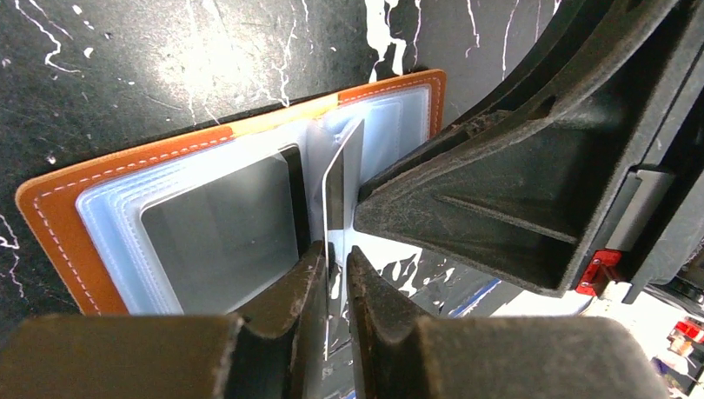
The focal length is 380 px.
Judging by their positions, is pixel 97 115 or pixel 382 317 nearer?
pixel 382 317

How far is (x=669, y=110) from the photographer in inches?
3.86

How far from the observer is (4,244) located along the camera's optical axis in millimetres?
96

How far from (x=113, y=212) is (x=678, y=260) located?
16.8 cm

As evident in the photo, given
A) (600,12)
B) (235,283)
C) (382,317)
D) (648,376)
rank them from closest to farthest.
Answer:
(648,376)
(382,317)
(600,12)
(235,283)

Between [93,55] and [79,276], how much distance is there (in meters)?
0.06

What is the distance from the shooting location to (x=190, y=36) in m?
0.10

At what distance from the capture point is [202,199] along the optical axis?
0.403 ft

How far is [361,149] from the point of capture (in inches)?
6.11

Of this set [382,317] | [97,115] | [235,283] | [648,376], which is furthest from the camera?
[235,283]

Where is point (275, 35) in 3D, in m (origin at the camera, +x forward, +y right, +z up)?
(0.118, -0.024, 0.052)

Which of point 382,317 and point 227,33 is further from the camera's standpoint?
point 227,33

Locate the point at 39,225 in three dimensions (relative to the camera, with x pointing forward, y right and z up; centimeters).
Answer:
(9.6, -8.3, -0.7)

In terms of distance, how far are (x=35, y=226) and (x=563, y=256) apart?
161mm

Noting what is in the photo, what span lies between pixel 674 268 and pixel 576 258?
0.03m

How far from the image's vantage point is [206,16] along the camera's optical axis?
0.337 feet

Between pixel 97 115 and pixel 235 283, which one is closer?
pixel 97 115

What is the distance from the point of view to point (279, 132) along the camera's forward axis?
13.2 centimetres

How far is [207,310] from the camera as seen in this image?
14.4cm

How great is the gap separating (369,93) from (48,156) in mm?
107

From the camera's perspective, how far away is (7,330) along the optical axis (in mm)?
105

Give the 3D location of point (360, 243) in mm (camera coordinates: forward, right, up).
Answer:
(190, 4, -22)

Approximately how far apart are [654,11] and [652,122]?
2.7 cm
